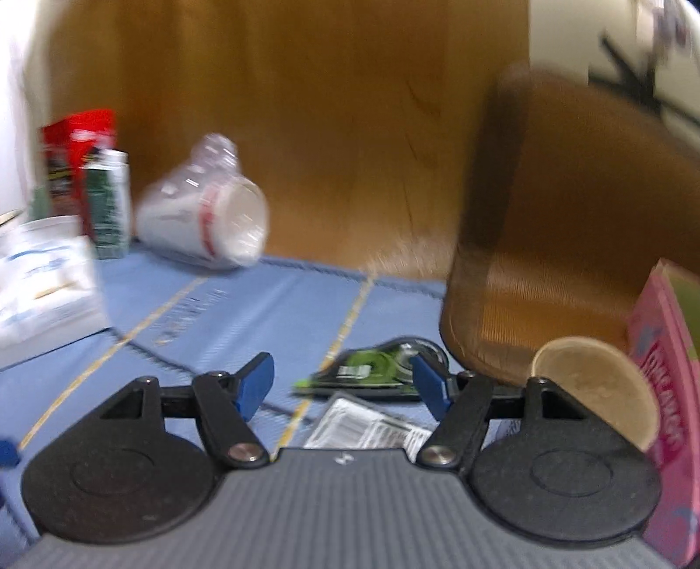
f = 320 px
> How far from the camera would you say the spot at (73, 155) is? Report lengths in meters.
0.27 meters
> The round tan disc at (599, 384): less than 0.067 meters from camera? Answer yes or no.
No
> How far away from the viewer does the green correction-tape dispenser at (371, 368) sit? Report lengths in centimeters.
19 centimeters
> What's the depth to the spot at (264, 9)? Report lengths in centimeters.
27 centimeters
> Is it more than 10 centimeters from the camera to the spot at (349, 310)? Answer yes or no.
Yes
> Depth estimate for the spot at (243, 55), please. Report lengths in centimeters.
30 centimeters
